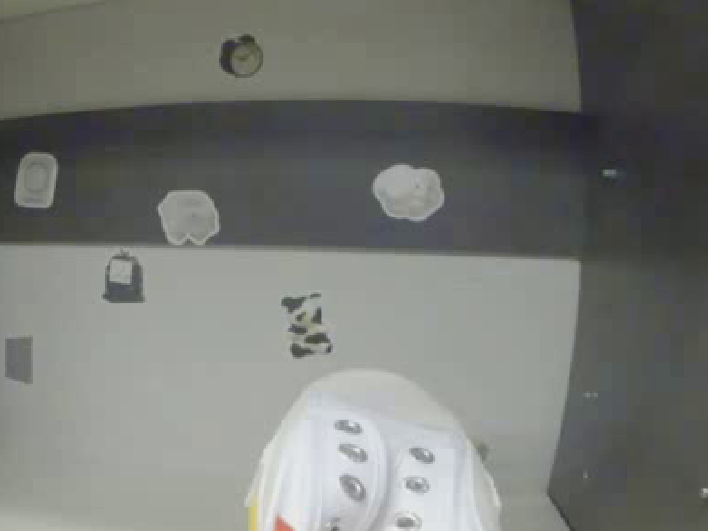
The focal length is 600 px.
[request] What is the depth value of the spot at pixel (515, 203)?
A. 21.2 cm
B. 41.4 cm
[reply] B
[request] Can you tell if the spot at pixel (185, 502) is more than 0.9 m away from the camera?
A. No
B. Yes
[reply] A
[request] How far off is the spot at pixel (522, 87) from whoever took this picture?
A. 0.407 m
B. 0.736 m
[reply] A
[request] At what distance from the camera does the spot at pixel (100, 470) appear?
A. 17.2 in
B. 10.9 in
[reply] A
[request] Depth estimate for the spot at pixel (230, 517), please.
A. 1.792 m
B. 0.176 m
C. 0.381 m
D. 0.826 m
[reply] C
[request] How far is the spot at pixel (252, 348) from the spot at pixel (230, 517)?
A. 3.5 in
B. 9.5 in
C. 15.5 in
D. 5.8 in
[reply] D
